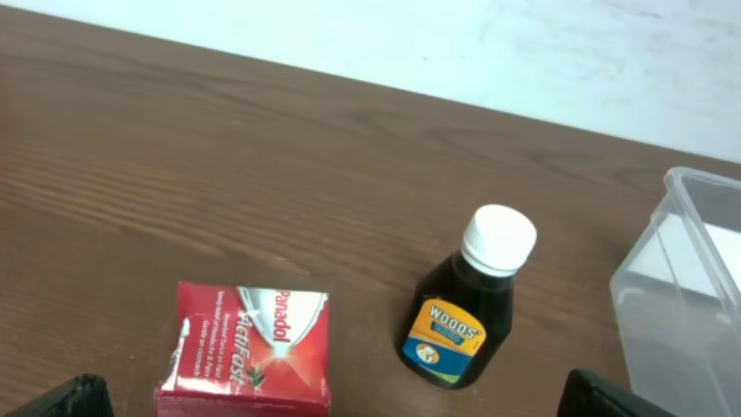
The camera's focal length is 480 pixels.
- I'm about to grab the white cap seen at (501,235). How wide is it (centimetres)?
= 2.9
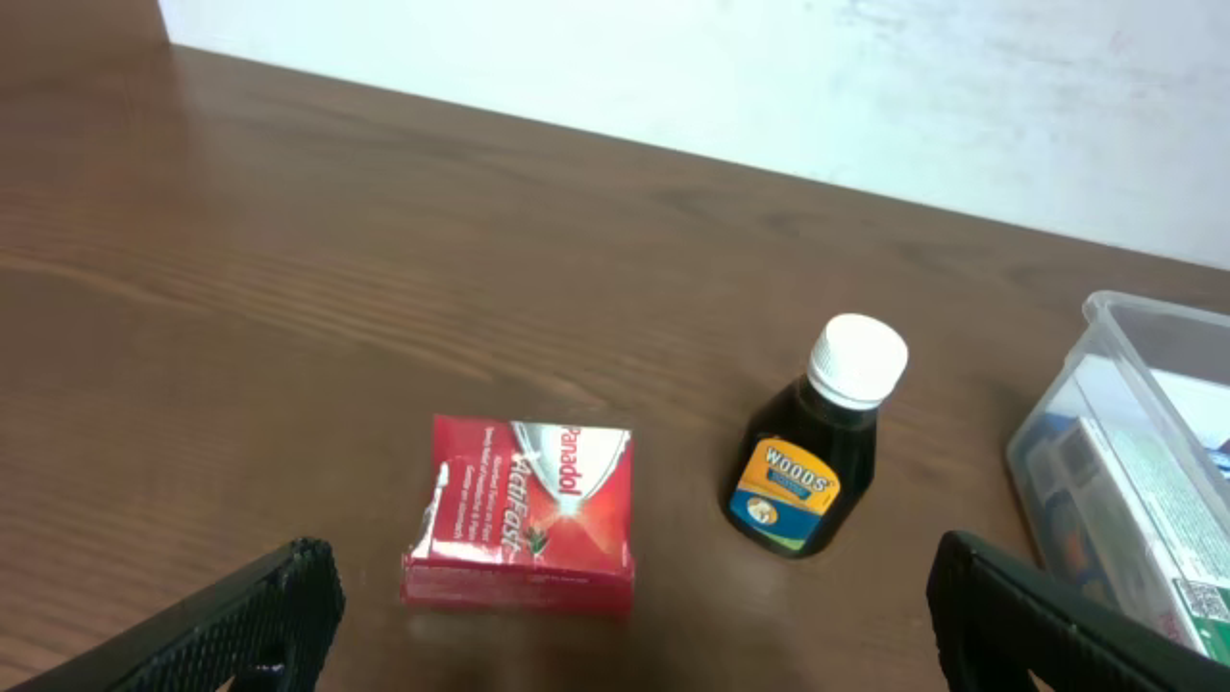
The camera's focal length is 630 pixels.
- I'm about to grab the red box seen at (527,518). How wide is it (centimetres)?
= 7.6
